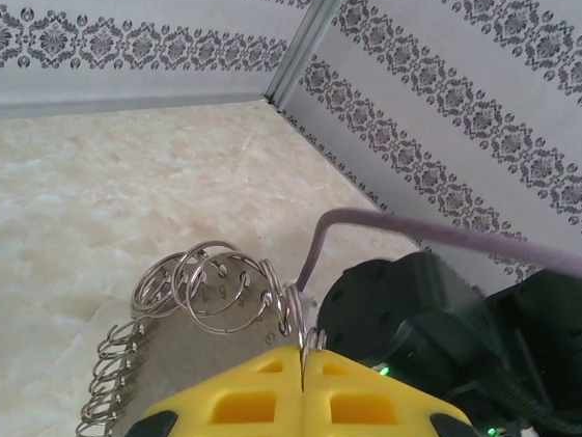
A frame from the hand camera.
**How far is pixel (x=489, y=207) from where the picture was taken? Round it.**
69 cm

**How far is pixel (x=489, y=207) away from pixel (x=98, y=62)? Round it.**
64 cm

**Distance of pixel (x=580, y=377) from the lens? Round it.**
17 cm

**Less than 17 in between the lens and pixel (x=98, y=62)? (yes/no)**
no

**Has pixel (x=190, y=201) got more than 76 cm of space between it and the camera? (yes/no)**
no

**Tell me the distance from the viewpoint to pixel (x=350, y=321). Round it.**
20 cm

